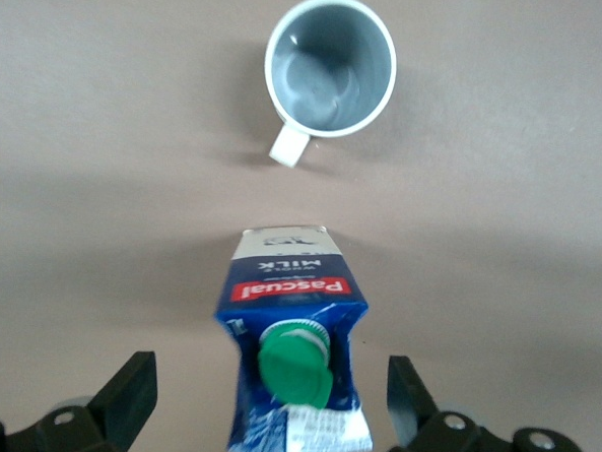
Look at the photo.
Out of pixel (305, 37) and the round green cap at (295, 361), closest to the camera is the round green cap at (295, 361).
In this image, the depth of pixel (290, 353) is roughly 17.2 centimeters.
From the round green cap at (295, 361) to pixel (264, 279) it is 5.6 centimeters.
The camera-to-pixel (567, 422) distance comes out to 40.7 centimeters.
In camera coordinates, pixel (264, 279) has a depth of 21.5 centimeters.
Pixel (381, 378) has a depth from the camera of 38.6 centimeters.
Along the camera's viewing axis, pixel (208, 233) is 35.1 centimeters out.
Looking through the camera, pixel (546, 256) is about 37.2 centimeters away.
